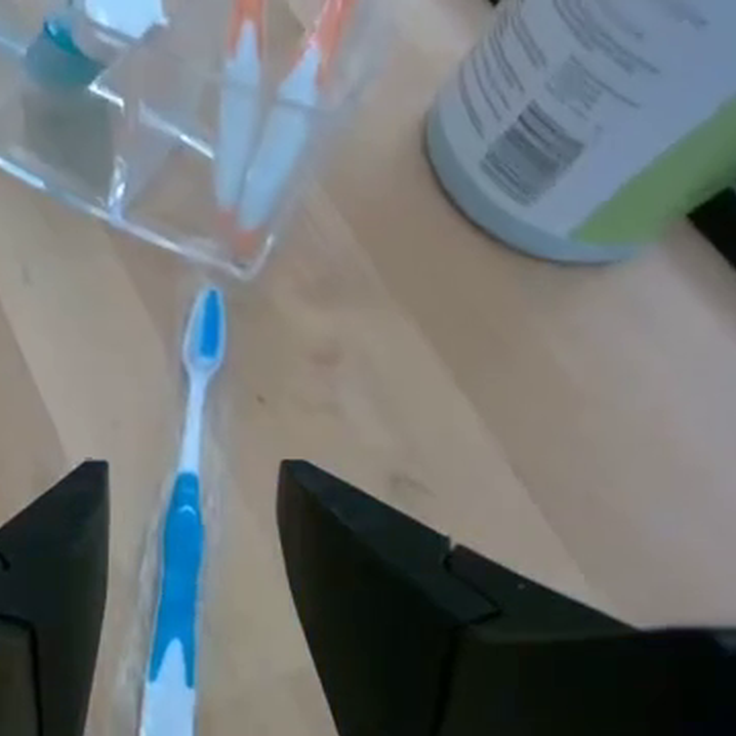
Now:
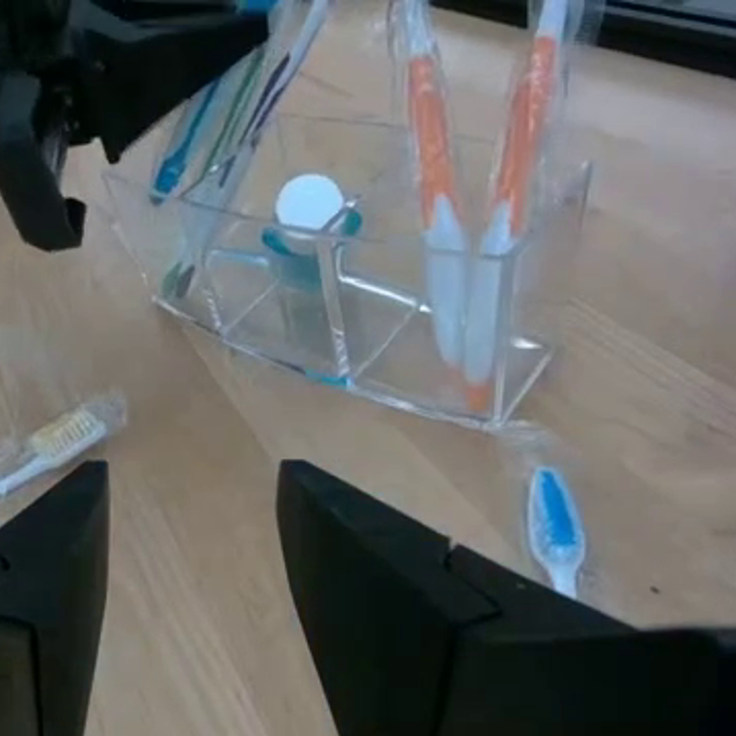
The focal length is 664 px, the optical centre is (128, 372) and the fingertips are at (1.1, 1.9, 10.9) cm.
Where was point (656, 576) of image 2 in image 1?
[263, 387]
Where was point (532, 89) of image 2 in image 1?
out of view
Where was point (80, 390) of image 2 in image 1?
out of view
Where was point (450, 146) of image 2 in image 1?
out of view
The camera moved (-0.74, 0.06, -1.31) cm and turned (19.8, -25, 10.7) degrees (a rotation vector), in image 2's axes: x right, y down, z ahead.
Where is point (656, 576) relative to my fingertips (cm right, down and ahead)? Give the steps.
Same point in image 1: (263, 387)
Lens distortion: small, but the parallax is too slight for a reliable depth
Estimated depth ≈ 18.6 cm
Right of the camera ≈ 15.0 cm
Down from the camera ≈ 5.8 cm
From the fingertips = (right, down, depth) − fingertips = (15.0, 5.8, 18.6) − (1.1, 1.9, 10.9) = (13.9, 3.9, 7.7) cm
If I closed now, would that point be between the fingertips? no
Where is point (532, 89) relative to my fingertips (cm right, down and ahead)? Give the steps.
Same point in image 1: out of view, so can't triangulate
Estimated depth ≈ 19.9 cm
Right of the camera ≈ 12.3 cm
Down from the camera ≈ -8.6 cm
From the fingertips = (right, down, depth) − fingertips = (12.3, -8.6, 19.9) − (1.1, 1.9, 10.9) = (11.2, -10.5, 9.0) cm
If I closed now, would that point be between the fingertips? no
